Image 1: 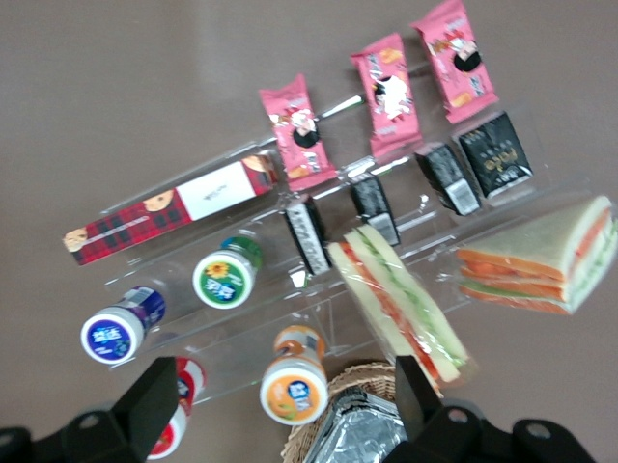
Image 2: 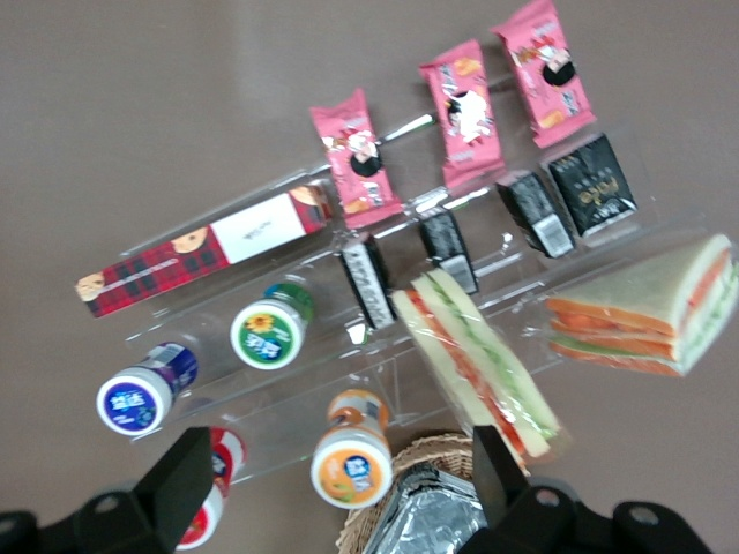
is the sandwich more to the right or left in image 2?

right

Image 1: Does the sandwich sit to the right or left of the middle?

right

